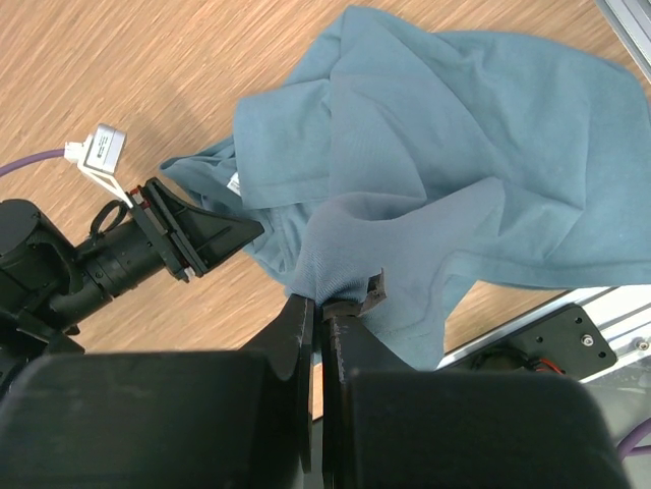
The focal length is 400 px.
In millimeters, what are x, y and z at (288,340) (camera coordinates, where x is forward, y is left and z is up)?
(90, 9, -22)

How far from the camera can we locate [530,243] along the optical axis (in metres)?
0.389

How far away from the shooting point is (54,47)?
0.504 meters

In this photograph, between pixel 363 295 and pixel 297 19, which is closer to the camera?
pixel 363 295

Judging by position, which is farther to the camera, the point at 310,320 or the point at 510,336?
the point at 510,336

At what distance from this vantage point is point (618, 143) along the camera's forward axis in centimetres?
35.4

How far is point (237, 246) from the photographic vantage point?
0.409m

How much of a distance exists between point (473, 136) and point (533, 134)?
2.12 inches

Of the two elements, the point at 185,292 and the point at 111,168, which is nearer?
the point at 111,168

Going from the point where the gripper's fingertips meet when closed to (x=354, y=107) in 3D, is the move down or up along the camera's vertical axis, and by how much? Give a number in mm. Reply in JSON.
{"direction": "up", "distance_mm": 144}

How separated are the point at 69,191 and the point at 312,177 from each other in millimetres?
351

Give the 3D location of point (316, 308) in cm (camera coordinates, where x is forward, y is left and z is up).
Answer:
(12.3, 0.3, -2.0)

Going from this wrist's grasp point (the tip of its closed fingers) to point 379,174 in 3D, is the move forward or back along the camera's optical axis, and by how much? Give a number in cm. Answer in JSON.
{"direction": "forward", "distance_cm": 19.2}

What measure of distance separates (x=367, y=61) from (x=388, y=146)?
0.337ft

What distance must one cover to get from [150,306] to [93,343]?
127 millimetres

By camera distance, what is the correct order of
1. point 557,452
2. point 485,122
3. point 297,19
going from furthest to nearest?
point 297,19 → point 485,122 → point 557,452

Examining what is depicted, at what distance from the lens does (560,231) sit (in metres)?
0.380

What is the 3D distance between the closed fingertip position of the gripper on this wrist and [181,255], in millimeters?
262

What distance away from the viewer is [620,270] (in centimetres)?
37.0

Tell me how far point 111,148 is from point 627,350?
514 mm

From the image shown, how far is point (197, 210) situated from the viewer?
38.8cm

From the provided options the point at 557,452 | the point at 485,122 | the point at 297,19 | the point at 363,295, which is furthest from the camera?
the point at 297,19

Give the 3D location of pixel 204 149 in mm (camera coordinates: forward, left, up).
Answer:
(465, 143, 111)

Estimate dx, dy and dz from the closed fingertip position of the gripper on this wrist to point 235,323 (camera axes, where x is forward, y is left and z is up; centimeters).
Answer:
(35.1, 11.2, -8.2)

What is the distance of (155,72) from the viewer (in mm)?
470

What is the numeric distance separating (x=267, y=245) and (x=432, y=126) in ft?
0.720

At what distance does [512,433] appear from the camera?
0.100 feet
